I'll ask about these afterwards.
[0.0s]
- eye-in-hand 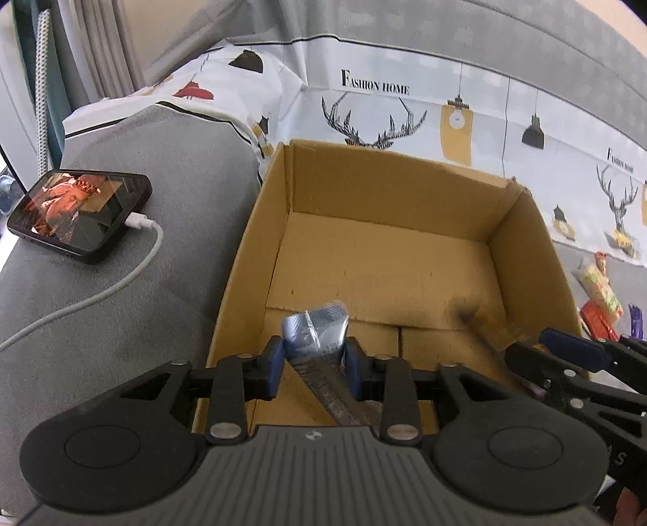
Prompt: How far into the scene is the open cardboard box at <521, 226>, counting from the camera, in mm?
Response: In this image, the depth of the open cardboard box at <521, 226> is roughly 288 mm.

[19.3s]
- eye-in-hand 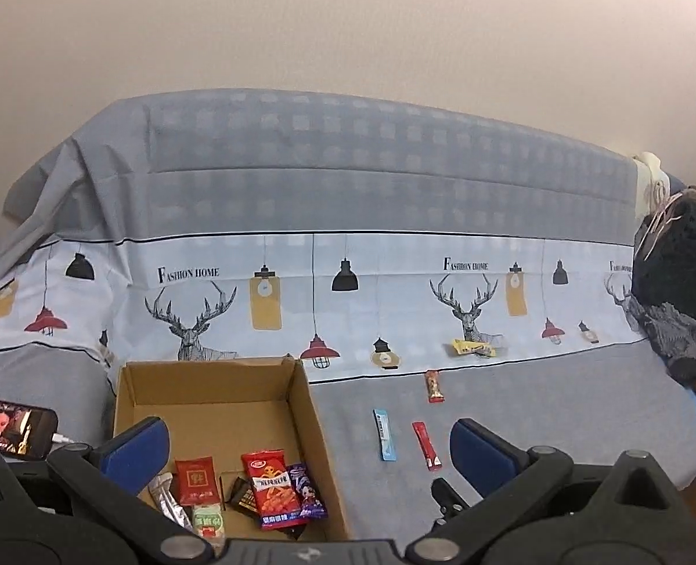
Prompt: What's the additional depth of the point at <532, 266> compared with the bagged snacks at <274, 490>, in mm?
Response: How much farther the point at <532, 266> is than the bagged snacks at <274, 490> from the camera: 506 mm.

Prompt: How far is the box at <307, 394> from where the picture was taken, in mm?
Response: The distance between the camera and the box at <307, 394> comes out to 639 mm.

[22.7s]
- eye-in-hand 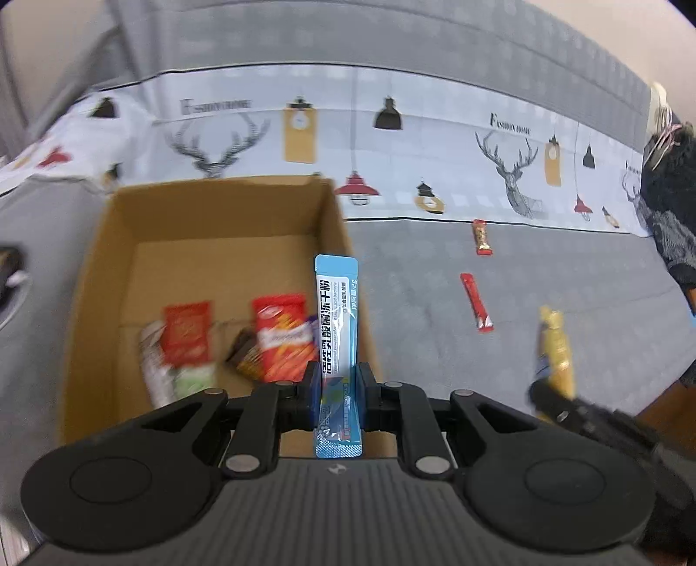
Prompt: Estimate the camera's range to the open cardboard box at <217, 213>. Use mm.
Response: Along the camera's viewing axis, the open cardboard box at <217, 213> is 402 mm out.

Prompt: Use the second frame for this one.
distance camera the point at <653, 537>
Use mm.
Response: Measured from the camera, the point at <653, 537> is 51 mm away.

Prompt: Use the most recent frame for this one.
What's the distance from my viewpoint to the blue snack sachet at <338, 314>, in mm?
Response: The blue snack sachet at <338, 314> has a depth from the camera of 165 mm.

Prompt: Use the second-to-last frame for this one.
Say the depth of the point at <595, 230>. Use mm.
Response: From the lens, the point at <595, 230> is about 1133 mm away.

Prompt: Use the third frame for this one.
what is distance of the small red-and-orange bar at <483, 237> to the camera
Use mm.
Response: Measured from the camera, the small red-and-orange bar at <483, 237> is 552 mm away.

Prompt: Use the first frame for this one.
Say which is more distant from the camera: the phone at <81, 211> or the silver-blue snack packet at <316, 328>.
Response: Of the two, the phone at <81, 211> and the silver-blue snack packet at <316, 328>, the farther is the phone.

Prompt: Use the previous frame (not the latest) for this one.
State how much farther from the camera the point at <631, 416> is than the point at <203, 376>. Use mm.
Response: The depth of the point at <631, 416> minus the depth of the point at <203, 376> comes out to 219 mm.

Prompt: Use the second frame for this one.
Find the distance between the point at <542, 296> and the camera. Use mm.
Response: The z-distance from the camera to the point at <542, 296> is 1079 mm.

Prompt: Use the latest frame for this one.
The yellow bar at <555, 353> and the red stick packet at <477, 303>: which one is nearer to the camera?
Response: Out of the yellow bar at <555, 353> and the red stick packet at <477, 303>, closest to the camera is the yellow bar.

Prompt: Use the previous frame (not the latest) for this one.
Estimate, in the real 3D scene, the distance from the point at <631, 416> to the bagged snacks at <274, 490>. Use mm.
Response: A straight line from the point at <631, 416> to the bagged snacks at <274, 490> would be 864 mm long.

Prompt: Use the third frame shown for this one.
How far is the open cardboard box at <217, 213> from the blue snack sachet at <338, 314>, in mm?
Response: The real-world distance between the open cardboard box at <217, 213> and the blue snack sachet at <338, 314> is approximately 309 mm.

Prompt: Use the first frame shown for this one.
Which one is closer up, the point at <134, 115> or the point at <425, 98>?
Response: Between the point at <425, 98> and the point at <134, 115>, the nearer to the camera turns out to be the point at <134, 115>.

